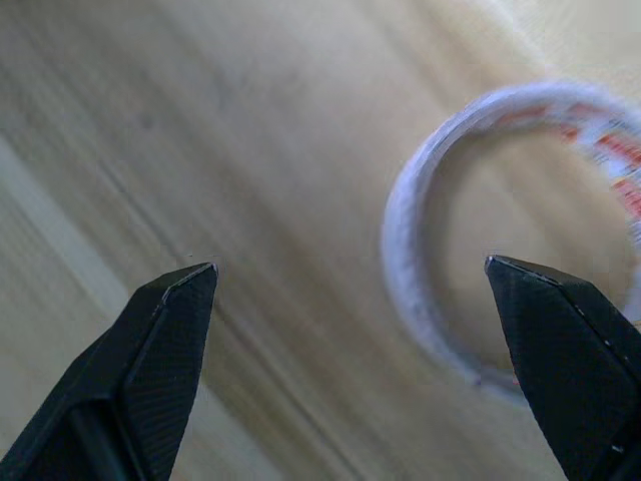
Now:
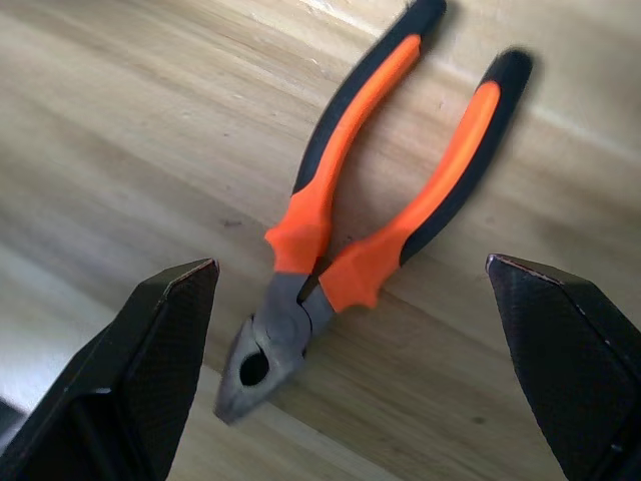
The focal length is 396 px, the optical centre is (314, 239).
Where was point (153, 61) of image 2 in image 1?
out of view
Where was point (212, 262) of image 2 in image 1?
on the gripper
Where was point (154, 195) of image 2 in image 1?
out of view
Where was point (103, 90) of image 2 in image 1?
out of view
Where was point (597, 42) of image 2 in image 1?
out of view
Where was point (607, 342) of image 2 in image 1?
on the gripper
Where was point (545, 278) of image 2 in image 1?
on the gripper
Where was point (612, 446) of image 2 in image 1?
on the gripper
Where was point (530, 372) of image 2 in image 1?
on the gripper
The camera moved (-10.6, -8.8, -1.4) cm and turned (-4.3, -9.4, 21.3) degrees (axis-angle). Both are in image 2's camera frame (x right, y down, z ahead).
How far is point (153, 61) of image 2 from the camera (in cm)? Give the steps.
In image 1: out of view, so can't triangulate
Depth by eye ≈ 14.4 cm
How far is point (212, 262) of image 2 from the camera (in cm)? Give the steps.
In image 1: it moves with the camera, so can't triangulate
Depth by eye ≈ 9.9 cm
